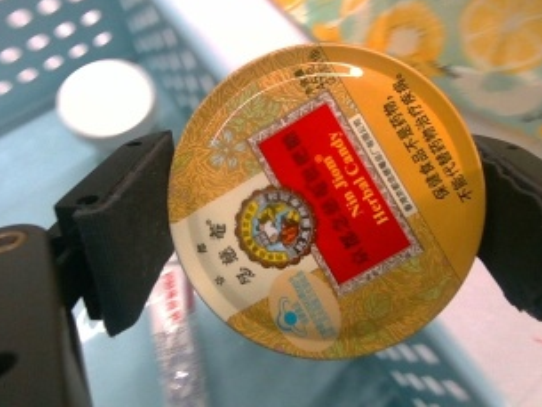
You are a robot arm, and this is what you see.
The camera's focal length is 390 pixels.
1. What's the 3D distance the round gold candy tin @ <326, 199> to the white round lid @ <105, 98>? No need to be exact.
14 cm.
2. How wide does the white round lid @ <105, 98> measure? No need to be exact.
4 cm.
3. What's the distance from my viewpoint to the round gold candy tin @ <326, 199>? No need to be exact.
8 cm.
